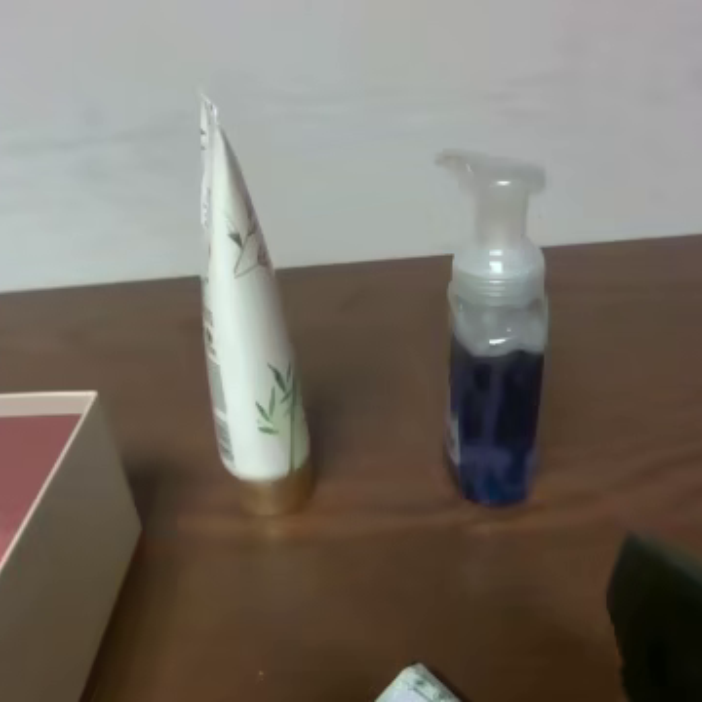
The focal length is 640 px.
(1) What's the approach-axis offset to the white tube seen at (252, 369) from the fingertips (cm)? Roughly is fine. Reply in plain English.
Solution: The along-axis distance from the fingertips to the white tube seen at (252, 369) works out to 19 cm.
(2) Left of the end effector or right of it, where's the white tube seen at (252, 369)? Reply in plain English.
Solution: The white tube seen at (252, 369) is positioned to the gripper's left.
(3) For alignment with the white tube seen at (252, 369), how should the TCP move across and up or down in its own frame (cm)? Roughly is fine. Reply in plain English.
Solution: The alignment correction needed for the white tube seen at (252, 369) in the gripper frame is 2 cm to the left and 6 cm down.
